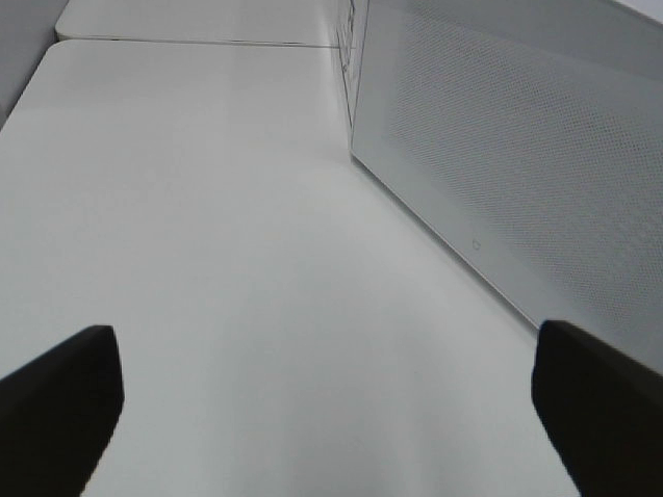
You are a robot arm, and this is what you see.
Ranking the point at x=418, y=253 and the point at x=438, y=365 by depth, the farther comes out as the point at x=418, y=253.
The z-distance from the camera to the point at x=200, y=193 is 475 mm.
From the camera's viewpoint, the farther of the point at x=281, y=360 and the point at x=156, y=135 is the point at x=156, y=135.
